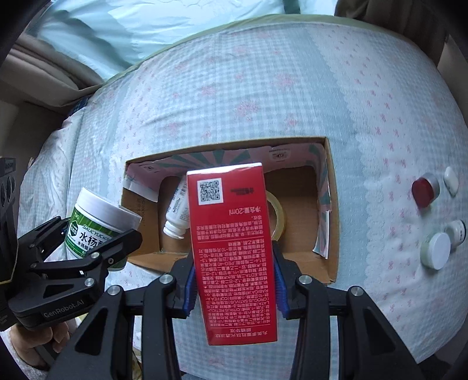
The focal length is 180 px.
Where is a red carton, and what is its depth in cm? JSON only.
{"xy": [230, 227], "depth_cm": 9.1}
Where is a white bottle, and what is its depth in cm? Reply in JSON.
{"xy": [176, 226], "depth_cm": 28.7}
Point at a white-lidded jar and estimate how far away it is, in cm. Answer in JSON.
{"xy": [96, 221], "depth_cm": 11.3}
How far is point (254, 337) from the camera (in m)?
0.081
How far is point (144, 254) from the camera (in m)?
0.291
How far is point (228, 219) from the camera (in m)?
0.092
